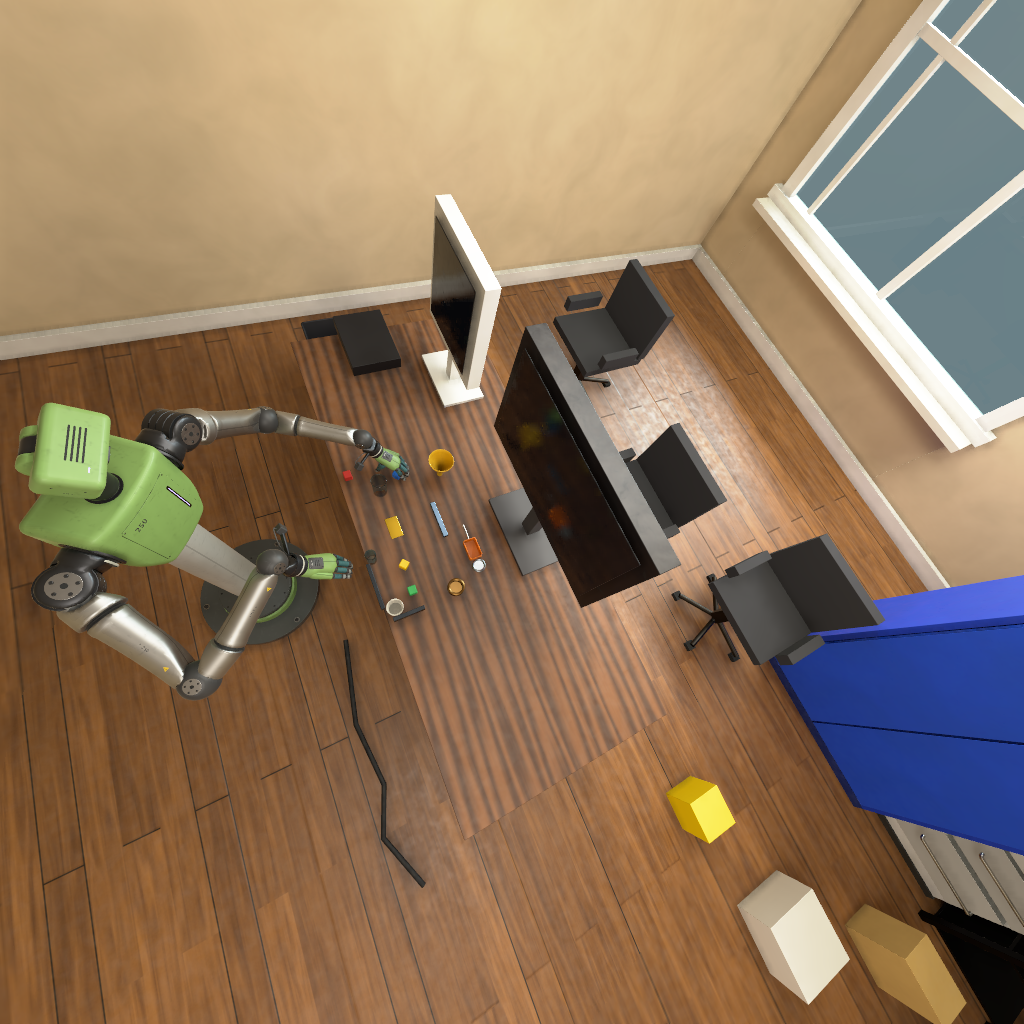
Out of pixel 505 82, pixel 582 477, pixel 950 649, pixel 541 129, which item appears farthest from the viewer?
pixel 541 129

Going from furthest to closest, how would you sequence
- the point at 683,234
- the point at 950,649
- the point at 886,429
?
the point at 683,234, the point at 886,429, the point at 950,649

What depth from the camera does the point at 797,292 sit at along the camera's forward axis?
3.355 metres

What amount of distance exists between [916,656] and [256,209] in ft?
12.773

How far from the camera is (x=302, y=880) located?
5.902ft

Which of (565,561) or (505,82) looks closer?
(565,561)

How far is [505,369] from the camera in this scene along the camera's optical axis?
305.8 centimetres

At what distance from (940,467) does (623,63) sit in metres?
3.268

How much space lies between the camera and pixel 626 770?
2241mm

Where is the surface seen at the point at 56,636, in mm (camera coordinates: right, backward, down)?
(-2100, -1921, 574)

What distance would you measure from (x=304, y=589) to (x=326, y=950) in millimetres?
1521

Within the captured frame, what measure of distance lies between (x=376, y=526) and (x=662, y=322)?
201.0 cm

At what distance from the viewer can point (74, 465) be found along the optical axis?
2.651 feet

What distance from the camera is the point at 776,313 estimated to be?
11.642ft

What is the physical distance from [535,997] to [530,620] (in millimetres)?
1699

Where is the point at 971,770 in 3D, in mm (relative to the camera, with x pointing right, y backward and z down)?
(1995, -1809, 1122)

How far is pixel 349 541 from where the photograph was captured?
2.364 metres

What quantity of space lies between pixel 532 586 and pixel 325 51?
245.3 cm

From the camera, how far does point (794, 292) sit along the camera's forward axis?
11.071ft

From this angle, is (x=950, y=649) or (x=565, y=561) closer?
(x=565, y=561)

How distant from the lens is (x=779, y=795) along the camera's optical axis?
2.368 meters

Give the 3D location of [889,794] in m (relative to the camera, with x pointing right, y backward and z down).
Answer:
(1.979, -2.185, 1.481)

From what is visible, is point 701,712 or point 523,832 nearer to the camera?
point 523,832
